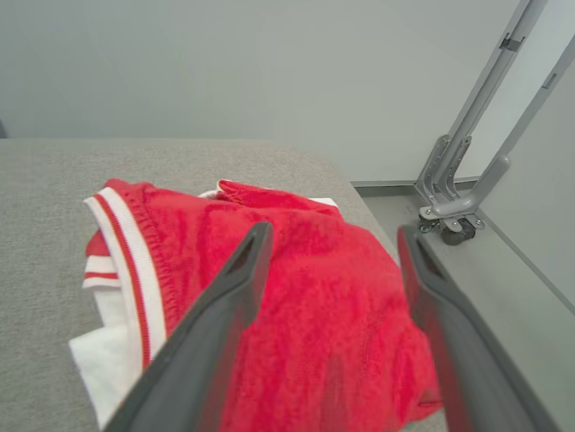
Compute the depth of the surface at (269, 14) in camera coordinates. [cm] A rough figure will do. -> 53 cm
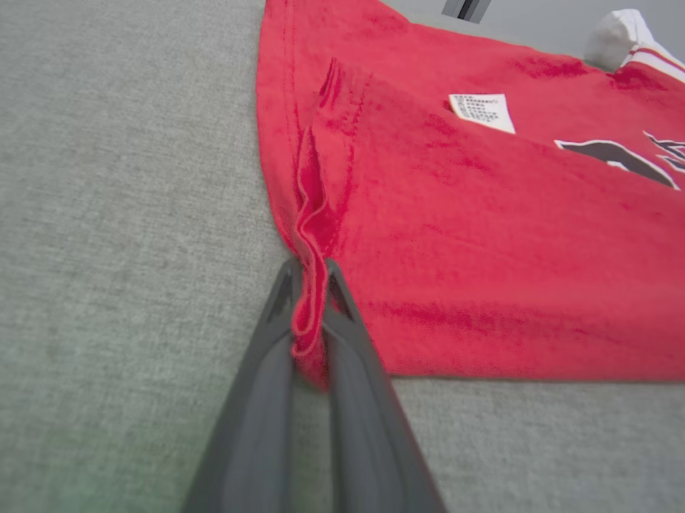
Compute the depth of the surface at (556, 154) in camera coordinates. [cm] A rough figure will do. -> 16 cm
